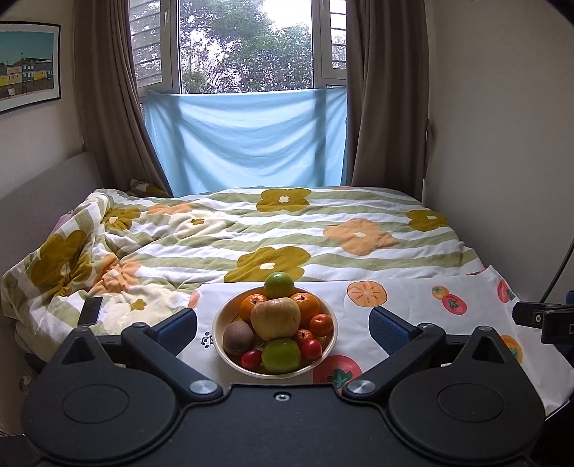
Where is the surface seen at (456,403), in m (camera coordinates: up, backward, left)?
(-0.038, -0.047, -0.043)

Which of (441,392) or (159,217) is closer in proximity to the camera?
(441,392)

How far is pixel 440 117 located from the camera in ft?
3.963

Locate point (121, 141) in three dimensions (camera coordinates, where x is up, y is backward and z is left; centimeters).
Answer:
(70.3, -142.2, 105.5)

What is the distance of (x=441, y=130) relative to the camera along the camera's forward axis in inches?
48.55

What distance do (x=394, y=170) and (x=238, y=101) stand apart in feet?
3.541

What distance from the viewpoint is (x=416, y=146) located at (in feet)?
4.708

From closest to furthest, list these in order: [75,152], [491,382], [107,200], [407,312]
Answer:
[491,382], [407,312], [107,200], [75,152]

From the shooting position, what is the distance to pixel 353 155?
158.2 centimetres

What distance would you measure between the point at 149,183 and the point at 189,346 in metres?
1.525

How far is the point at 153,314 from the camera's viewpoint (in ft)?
2.354

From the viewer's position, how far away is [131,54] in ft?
3.654

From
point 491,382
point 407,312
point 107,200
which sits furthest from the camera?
point 107,200

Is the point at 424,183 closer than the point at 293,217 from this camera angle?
No

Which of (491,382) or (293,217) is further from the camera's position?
(293,217)

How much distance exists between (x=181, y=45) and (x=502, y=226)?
2.032 meters

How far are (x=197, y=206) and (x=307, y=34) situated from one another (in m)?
1.265

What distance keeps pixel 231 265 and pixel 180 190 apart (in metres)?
1.053

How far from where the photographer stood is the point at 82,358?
2.79 inches

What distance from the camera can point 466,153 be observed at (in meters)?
1.054

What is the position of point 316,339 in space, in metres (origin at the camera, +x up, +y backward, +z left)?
(-0.141, -0.402, -0.054)

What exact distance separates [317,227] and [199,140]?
40.13 inches

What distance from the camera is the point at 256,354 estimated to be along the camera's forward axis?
0.364 m
